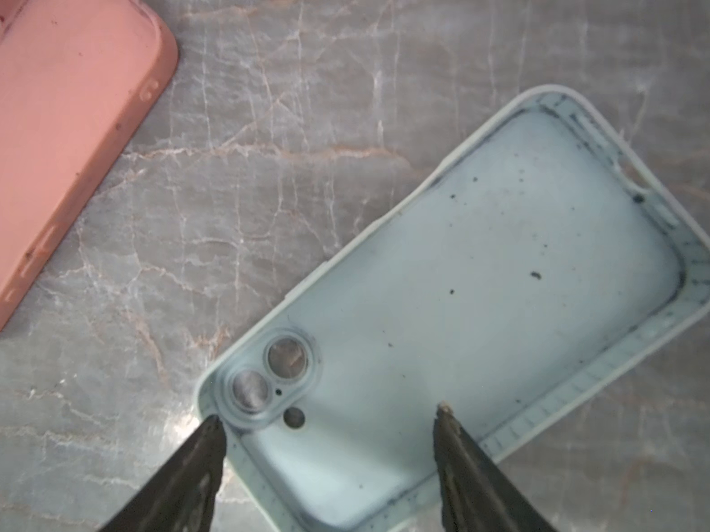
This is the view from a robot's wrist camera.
1. From the camera, how far is the salmon phone case at pixel (x=22, y=122)?
12.4 centimetres
2. Judging from the image, how far is the salmon phone case at pixel (x=22, y=122) from the light blue case at pixel (x=539, y=265)?
20.0 centimetres
3. What's the overall length of the light blue case at pixel (x=539, y=265)?
16.3 centimetres
